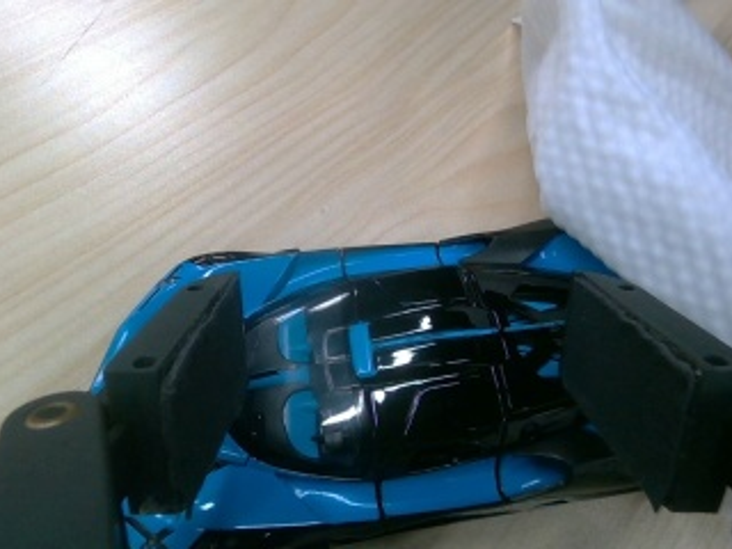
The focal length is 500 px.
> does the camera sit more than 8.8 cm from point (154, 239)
yes
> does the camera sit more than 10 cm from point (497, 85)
yes
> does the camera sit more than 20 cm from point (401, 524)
no
